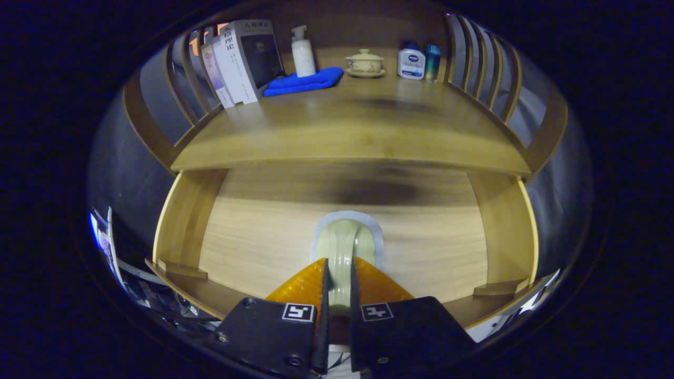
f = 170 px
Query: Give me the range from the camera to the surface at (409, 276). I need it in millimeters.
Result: Roughly 174 millimeters from the viewpoint.
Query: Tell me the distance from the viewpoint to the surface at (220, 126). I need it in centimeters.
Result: 21.2 centimeters or so.
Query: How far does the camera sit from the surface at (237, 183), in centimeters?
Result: The surface at (237, 183) sits about 29.0 centimeters away.
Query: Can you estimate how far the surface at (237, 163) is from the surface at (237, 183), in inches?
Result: The distance is about 6.7 inches.
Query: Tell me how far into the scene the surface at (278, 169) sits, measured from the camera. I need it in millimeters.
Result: About 299 millimeters.
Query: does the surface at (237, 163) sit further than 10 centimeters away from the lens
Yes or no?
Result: Yes.
